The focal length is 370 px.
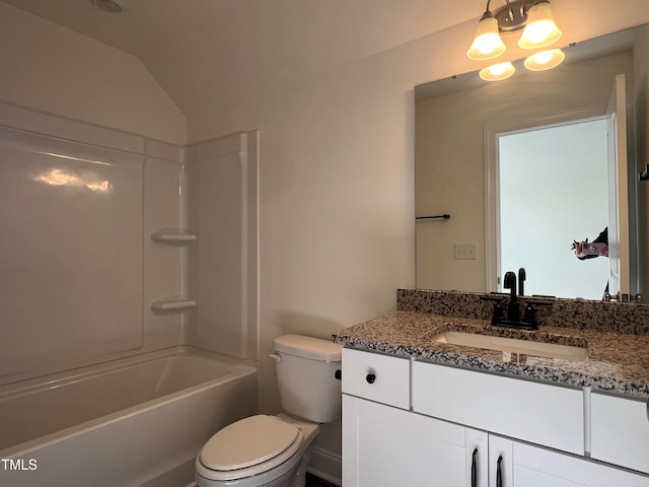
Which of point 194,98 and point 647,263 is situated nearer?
point 647,263

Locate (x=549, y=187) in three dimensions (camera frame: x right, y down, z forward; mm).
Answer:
(889, -223, 1474)

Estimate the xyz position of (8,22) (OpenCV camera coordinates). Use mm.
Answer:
(-1676, -1170, 1976)

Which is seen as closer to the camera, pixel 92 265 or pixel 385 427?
pixel 385 427

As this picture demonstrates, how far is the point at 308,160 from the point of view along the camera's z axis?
7.04ft

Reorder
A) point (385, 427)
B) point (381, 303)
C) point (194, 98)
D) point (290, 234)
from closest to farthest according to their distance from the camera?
point (385, 427) → point (381, 303) → point (290, 234) → point (194, 98)

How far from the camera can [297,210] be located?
219 centimetres

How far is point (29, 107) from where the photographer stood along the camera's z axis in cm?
206

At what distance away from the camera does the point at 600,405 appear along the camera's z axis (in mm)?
875

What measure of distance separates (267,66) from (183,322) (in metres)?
1.87

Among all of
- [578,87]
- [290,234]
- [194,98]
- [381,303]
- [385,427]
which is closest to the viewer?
[385,427]

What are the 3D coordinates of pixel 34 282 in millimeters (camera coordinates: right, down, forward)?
(-1613, 217, 2074)

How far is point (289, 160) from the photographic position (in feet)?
7.32

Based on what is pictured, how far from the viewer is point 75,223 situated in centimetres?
224

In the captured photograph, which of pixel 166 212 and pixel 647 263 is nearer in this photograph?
pixel 647 263

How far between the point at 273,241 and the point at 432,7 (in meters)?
1.46

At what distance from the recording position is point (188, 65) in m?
2.39

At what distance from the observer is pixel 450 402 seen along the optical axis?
108cm

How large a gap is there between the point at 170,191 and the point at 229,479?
2.03 m

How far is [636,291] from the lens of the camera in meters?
1.30

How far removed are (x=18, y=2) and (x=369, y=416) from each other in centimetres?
265

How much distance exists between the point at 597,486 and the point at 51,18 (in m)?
3.09

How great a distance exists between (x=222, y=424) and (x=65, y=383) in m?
0.93
